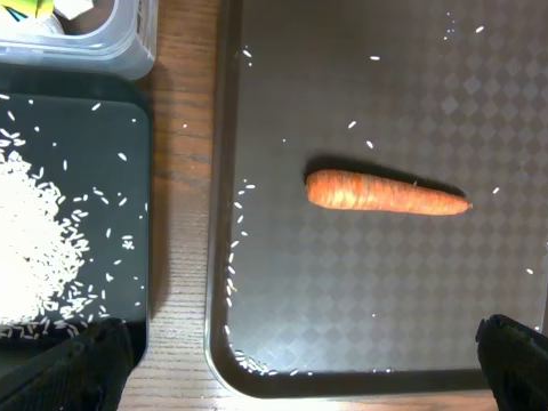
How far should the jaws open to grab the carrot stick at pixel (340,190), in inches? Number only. 0.9
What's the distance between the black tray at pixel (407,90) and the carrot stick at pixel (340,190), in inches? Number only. 3.7
